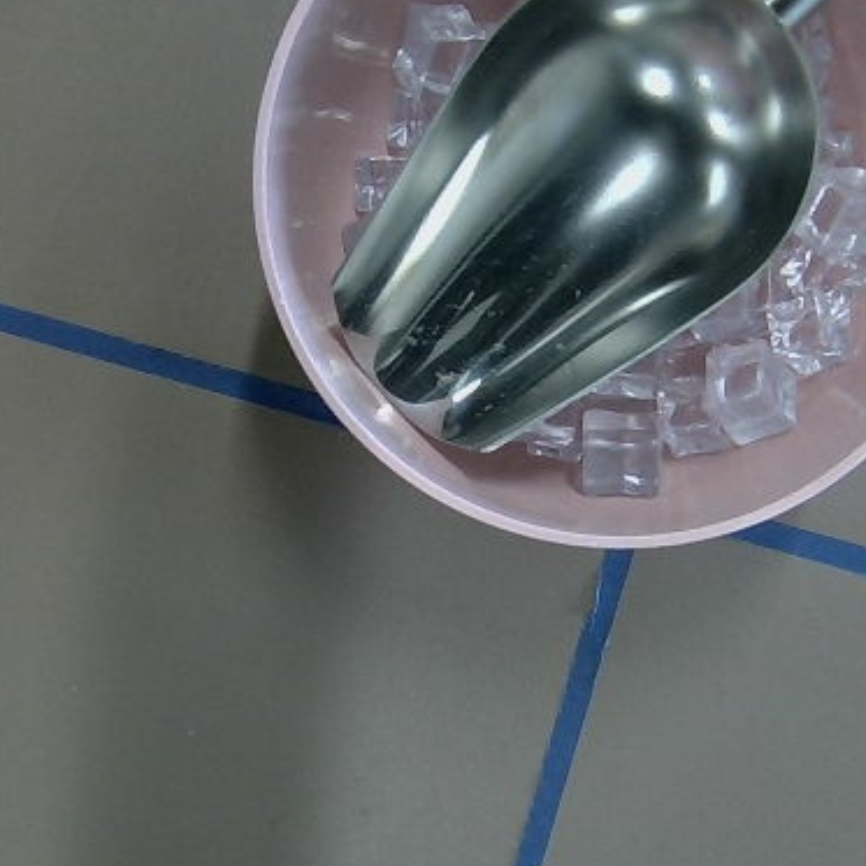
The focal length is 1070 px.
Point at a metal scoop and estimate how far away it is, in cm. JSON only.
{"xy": [611, 170], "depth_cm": 29.6}
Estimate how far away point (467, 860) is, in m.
0.40
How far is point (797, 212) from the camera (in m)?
0.29
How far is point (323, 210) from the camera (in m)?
0.34
